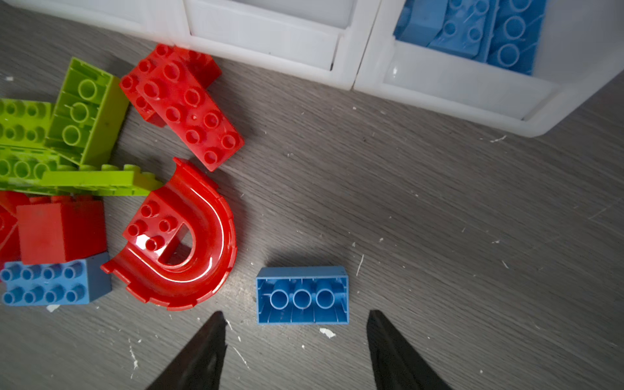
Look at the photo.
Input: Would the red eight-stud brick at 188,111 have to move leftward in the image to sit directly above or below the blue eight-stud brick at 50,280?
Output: Yes.
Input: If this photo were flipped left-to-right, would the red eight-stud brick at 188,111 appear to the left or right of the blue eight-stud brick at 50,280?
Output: Left.
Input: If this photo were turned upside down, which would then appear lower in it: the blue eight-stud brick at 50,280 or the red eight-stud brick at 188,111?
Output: The red eight-stud brick.
